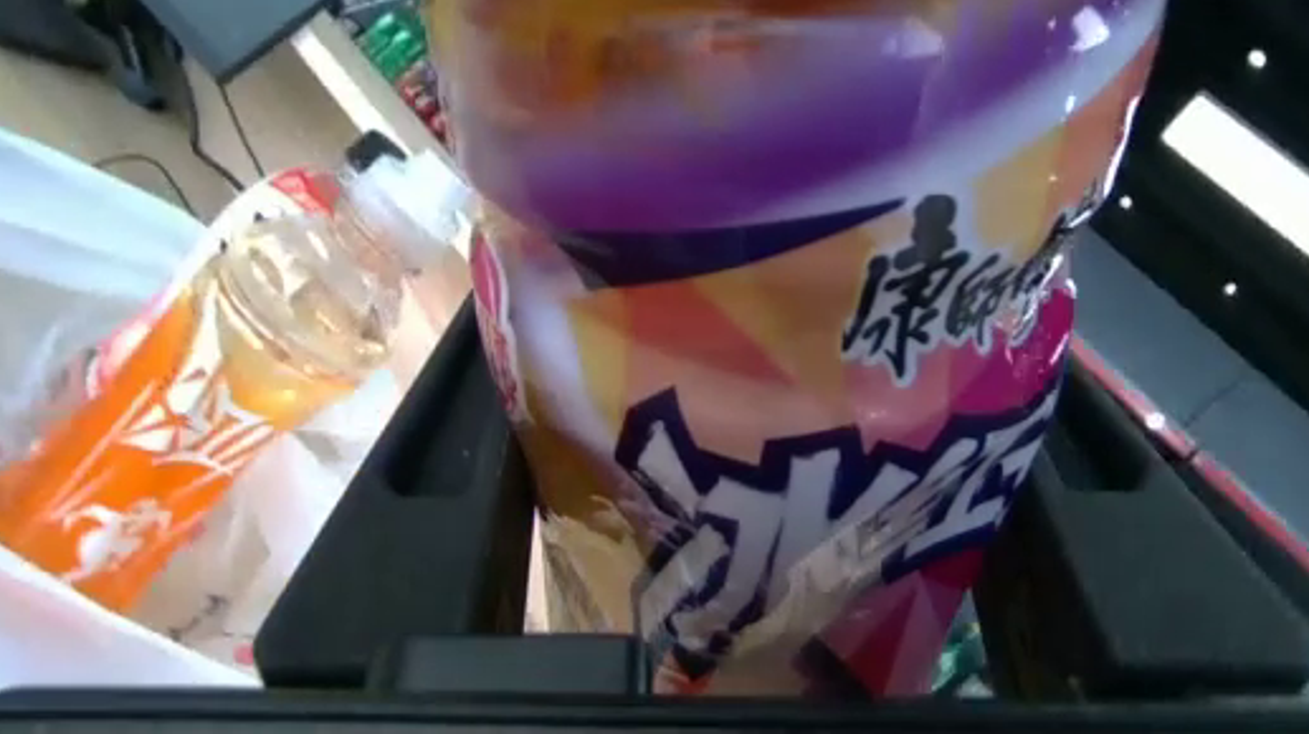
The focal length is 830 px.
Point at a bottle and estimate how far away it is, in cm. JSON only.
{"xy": [264, 342], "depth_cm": 27.4}
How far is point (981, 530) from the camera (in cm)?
8.2
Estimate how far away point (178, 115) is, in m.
0.797
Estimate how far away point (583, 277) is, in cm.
6.7
